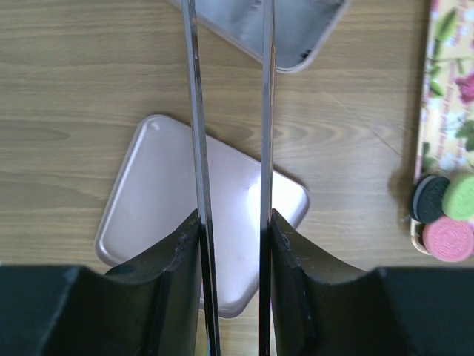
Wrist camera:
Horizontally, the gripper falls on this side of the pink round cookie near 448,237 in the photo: left
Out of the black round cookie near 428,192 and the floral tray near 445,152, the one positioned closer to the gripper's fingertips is the black round cookie.
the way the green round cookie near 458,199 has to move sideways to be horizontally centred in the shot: left.
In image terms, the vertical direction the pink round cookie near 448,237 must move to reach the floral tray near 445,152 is up.
